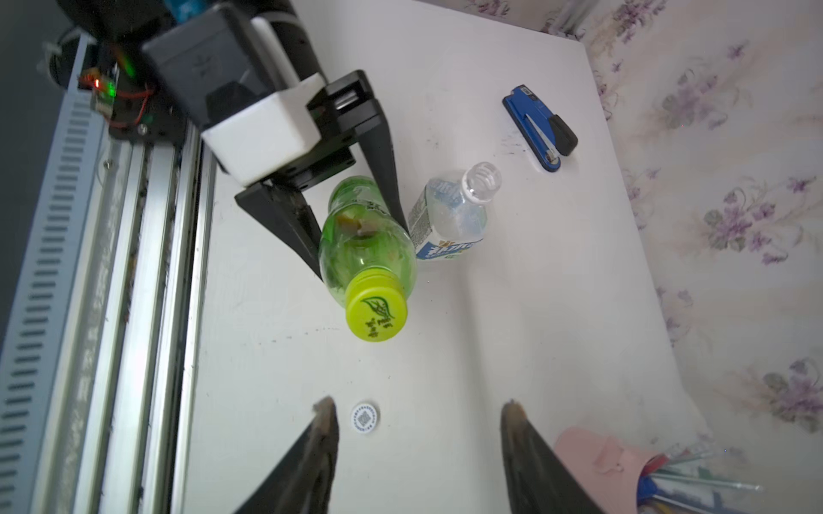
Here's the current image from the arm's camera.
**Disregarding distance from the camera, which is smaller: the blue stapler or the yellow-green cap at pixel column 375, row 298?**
yellow-green cap

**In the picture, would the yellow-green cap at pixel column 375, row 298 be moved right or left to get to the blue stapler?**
right

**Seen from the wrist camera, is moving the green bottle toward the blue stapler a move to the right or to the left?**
right

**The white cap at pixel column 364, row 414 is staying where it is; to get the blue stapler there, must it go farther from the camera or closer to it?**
closer

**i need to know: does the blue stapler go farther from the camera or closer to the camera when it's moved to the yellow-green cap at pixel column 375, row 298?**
closer

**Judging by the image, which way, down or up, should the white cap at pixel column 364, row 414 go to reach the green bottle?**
up

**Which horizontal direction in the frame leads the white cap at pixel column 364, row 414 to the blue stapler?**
right

